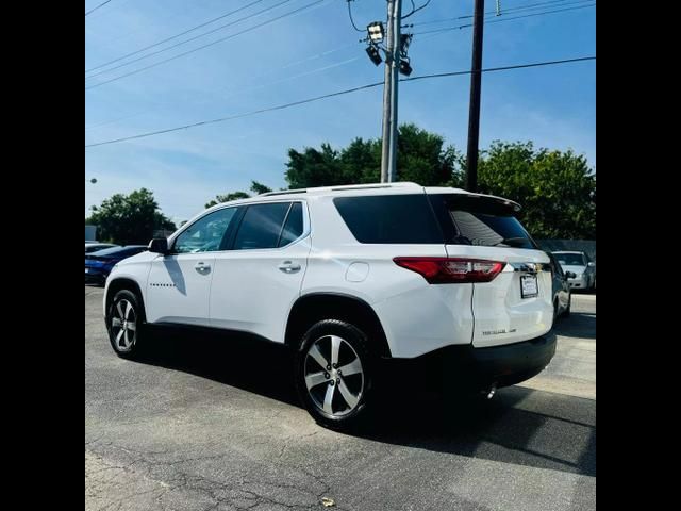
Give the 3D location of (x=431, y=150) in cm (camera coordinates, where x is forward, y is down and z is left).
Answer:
(3878, -775, -672)

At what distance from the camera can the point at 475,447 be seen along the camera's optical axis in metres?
3.52

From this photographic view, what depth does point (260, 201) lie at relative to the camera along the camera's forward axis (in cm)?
475

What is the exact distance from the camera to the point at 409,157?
38531 mm

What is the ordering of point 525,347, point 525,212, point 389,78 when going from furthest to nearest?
point 525,212 > point 389,78 > point 525,347

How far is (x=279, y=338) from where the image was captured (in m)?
4.13

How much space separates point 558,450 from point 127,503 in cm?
269

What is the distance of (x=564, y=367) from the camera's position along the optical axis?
6473 mm

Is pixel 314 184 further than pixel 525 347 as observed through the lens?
Yes

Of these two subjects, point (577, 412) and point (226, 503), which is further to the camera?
point (577, 412)

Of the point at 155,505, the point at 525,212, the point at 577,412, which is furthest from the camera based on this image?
the point at 525,212

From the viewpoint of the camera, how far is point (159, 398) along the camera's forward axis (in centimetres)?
444

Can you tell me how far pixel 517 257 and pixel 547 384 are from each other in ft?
8.16

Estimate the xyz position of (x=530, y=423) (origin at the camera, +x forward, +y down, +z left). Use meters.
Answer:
(4.12, 1.31, -1.49)

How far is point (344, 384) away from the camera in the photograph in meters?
3.69

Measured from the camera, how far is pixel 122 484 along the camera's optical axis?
2.82m

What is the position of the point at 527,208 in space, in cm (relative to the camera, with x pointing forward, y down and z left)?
(3819, -345, -1359)

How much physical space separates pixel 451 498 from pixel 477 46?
12982 mm

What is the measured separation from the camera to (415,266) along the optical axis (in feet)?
11.2

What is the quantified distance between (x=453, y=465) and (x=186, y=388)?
263 centimetres

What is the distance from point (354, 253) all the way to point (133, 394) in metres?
2.38

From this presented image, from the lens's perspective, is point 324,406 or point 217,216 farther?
point 217,216

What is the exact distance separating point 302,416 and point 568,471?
6.23 ft
